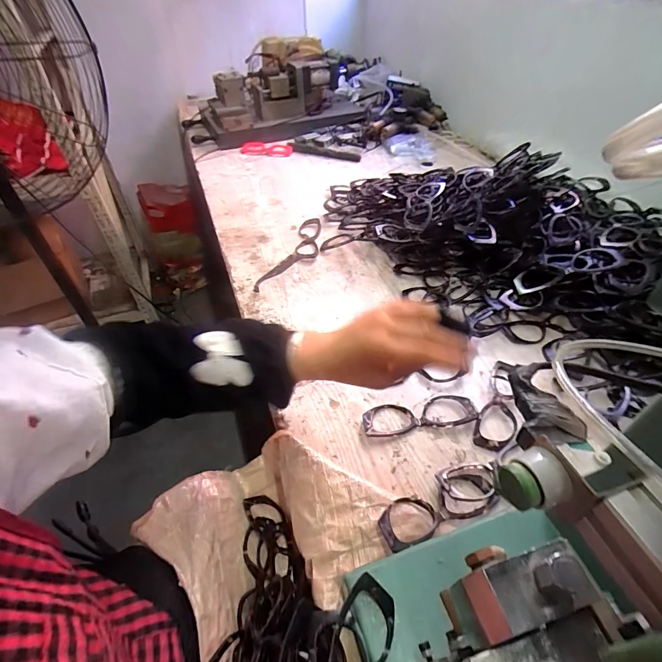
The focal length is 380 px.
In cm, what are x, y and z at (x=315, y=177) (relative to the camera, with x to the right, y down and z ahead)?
(-4.1, -41.7, 103.8)

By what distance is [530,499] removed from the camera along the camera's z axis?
160 mm

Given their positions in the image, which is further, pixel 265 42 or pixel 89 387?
pixel 265 42

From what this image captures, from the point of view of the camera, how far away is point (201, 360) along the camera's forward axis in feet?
1.236

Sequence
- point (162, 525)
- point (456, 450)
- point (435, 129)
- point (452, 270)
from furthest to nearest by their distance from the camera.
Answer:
point (435, 129) > point (452, 270) > point (456, 450) > point (162, 525)

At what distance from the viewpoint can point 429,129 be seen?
1.264 metres

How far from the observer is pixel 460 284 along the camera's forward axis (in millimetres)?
706

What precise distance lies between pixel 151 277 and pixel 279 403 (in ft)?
5.626

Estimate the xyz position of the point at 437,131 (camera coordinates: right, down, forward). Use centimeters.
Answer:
(35.1, -65.9, 126.0)

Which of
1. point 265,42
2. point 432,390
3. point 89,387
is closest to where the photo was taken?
point 89,387

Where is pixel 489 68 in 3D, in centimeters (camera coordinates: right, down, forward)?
(51.6, -85.6, 124.8)

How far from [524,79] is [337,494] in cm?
143.1

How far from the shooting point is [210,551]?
1.327 ft

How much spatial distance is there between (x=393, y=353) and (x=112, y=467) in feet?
4.078

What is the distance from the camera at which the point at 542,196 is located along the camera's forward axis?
0.704 m

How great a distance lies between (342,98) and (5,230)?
1.264m

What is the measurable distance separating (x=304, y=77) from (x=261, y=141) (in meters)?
0.228

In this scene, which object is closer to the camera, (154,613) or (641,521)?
(641,521)

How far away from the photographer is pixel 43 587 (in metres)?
0.232

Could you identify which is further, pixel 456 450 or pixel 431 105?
pixel 431 105

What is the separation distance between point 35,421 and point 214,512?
267 mm

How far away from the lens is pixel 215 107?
3.590 feet

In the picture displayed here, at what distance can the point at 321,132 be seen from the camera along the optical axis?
120.1cm
